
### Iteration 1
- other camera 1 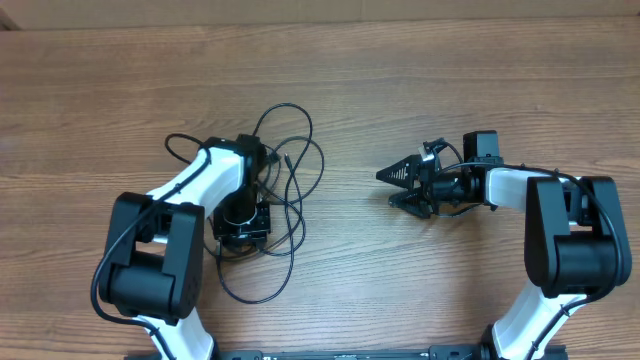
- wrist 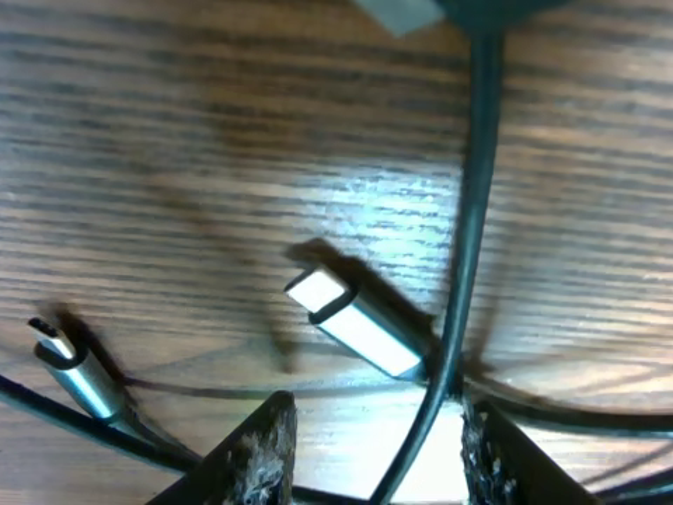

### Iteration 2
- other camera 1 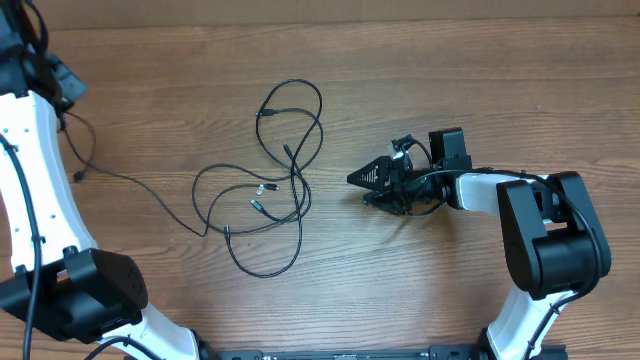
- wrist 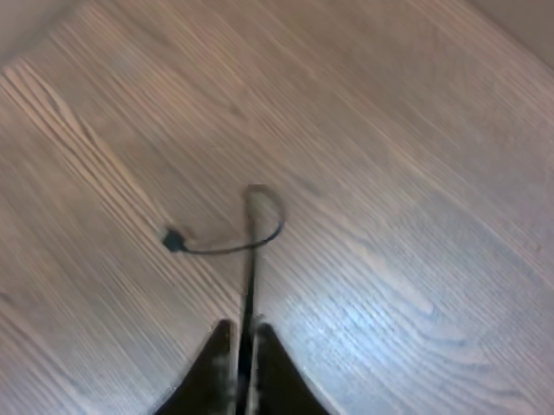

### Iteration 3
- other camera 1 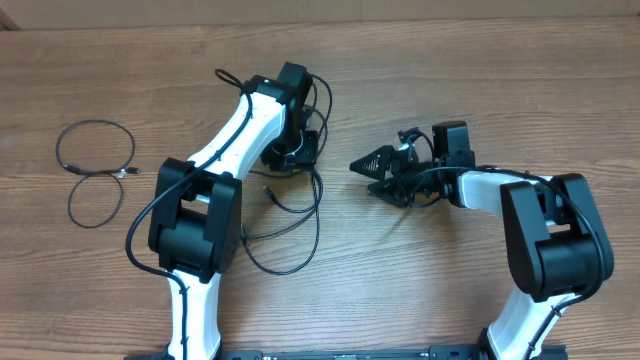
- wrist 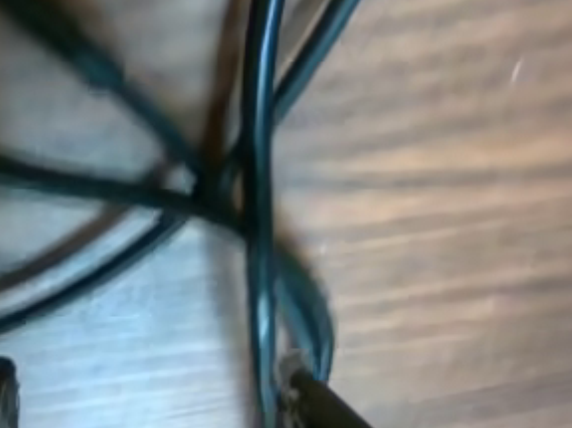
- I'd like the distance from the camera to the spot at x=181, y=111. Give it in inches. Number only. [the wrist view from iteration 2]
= 14.8
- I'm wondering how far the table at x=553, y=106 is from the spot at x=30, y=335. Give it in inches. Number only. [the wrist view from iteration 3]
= 4.3
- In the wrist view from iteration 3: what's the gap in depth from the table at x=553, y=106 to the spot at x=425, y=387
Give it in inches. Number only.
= 1.4
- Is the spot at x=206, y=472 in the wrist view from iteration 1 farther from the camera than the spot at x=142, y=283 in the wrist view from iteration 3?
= no
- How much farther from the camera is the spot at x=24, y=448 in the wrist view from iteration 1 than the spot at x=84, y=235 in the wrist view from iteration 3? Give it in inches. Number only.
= 1.5
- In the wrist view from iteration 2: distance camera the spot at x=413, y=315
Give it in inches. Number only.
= 13.9
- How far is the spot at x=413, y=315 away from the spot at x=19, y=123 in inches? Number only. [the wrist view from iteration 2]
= 17.1
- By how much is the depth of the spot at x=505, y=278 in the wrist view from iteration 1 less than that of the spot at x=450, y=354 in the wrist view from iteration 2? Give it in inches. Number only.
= 10.9
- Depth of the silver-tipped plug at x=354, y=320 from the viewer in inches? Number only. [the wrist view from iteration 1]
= 3.1
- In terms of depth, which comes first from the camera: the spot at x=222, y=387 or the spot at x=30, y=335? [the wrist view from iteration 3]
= spot at x=30, y=335
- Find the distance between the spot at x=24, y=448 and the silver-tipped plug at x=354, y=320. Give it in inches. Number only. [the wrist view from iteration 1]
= 5.3
